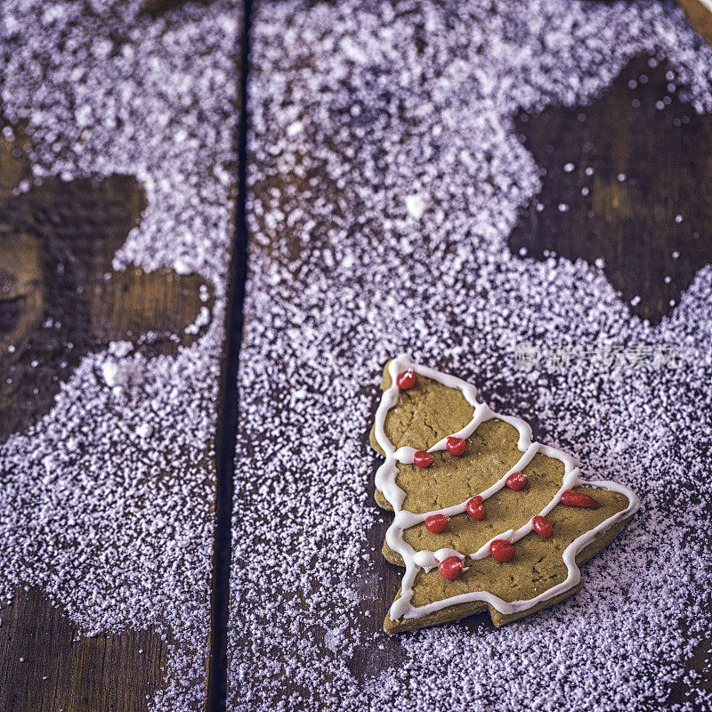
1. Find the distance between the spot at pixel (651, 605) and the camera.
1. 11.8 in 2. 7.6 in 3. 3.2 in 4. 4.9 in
1
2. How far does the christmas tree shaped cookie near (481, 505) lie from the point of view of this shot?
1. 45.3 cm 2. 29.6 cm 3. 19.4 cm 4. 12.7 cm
2
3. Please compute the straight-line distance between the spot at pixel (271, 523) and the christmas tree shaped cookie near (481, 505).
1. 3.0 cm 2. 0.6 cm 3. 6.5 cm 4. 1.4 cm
3
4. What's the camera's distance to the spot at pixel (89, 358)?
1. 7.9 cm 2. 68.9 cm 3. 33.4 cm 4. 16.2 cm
3
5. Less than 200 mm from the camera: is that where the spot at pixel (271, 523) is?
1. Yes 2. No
2
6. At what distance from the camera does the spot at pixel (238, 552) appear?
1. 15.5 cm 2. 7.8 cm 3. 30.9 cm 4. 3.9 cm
3
